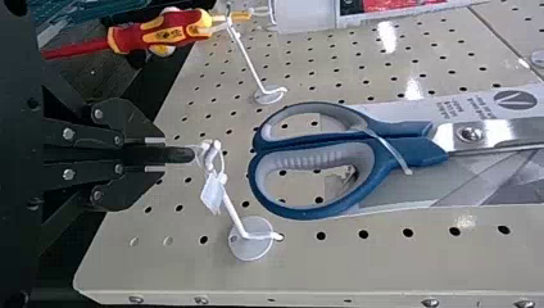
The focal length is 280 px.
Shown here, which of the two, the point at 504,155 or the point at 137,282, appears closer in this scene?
the point at 504,155

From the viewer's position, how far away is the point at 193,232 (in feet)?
0.71

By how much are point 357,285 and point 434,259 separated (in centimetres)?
5.1

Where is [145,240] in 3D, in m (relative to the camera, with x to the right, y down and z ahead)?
(-0.103, 0.070, 0.219)

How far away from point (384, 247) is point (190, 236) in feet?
0.46

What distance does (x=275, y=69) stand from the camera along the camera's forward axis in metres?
0.35

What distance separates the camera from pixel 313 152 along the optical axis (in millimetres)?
130

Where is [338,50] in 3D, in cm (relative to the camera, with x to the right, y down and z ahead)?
(7.9, -13.0, 35.4)

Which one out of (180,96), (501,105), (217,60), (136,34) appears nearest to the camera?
(501,105)

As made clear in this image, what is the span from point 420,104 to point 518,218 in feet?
0.36

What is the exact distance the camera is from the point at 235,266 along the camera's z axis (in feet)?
0.63

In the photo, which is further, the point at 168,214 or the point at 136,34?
the point at 136,34

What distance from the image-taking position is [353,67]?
0.32m

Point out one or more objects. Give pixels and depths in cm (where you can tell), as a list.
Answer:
- black handle [178, 154]
- white hook [229, 205]: 16.6 cm

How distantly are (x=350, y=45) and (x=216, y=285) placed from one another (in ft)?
1.03

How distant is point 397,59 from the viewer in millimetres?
318

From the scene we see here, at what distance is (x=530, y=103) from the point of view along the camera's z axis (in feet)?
0.44

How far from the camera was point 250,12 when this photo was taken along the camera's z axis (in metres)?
0.42
